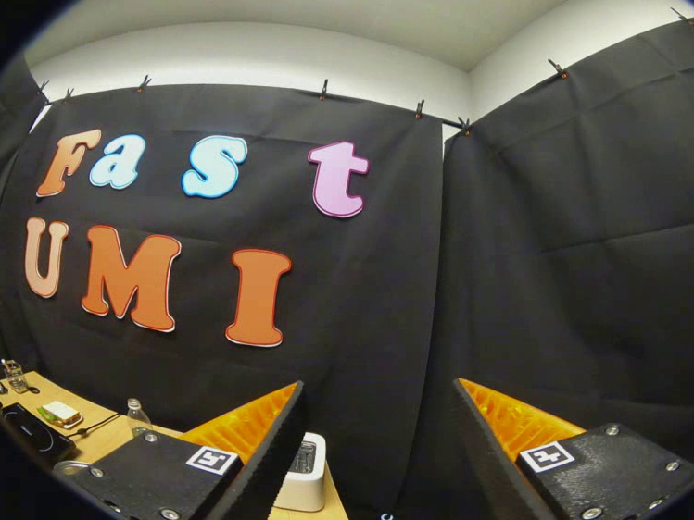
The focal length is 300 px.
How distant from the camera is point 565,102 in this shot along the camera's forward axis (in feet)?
1.801

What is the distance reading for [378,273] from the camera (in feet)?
3.021

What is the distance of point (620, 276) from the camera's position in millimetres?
397

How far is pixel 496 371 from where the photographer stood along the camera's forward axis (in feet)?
2.237

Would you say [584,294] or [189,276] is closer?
[584,294]

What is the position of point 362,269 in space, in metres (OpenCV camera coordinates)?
(0.048, 0.034, 0.917)

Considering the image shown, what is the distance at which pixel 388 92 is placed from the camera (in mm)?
1752

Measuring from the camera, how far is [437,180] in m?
0.994

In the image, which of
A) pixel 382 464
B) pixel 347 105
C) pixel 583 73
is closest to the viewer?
pixel 583 73

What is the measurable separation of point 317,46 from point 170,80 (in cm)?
107.4

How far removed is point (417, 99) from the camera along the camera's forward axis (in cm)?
179.9

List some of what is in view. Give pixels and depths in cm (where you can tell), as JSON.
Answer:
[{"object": "white box", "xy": [304, 482]}, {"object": "black cloth wall", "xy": [599, 266], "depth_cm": 45.4}]

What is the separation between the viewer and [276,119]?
0.928 metres

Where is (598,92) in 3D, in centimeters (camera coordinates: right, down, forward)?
(63.7, -50.3, 43.4)

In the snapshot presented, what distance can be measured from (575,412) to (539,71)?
1.784 metres

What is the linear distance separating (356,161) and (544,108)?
0.659 meters

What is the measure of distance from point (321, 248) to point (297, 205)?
0.548 ft

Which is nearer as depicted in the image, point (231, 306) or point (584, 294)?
point (584, 294)
